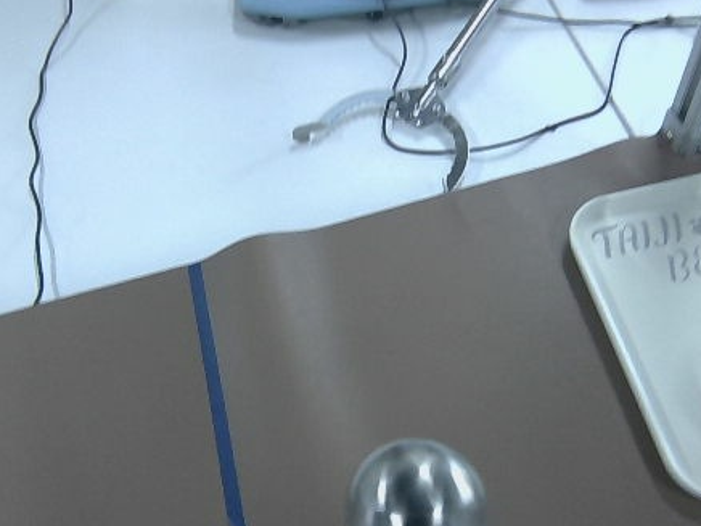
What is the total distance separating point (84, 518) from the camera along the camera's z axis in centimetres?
45.6

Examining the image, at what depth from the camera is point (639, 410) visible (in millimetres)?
456

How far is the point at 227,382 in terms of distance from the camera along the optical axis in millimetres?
498

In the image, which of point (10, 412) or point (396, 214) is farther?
point (396, 214)

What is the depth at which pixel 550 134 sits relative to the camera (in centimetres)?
73.4

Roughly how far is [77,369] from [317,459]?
0.184 metres

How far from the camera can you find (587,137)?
0.728m

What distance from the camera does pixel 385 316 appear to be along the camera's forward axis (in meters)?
0.514

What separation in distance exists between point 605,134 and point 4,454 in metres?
0.586

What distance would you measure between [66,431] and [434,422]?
0.796 ft

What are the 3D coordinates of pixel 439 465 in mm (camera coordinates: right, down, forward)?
(14, 32, 118)

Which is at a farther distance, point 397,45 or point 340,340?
point 397,45

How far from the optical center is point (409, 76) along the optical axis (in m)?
0.791

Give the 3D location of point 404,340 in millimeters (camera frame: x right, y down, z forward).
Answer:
(36, 52, 502)

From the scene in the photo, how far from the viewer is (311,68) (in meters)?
0.821

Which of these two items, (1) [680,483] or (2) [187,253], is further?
(2) [187,253]

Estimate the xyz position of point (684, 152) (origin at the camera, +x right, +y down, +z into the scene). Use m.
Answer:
(0.245, -0.081, 0.552)

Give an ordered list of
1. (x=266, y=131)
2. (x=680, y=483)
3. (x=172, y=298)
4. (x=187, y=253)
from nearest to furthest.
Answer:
(x=680, y=483) < (x=172, y=298) < (x=187, y=253) < (x=266, y=131)

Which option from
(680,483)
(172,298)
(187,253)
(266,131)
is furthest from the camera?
(266,131)

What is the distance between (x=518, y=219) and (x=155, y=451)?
0.300 m

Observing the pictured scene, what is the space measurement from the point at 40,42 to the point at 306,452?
2.185 ft

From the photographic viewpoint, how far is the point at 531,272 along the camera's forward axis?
520 millimetres

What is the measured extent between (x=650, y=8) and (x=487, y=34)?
0.566 ft
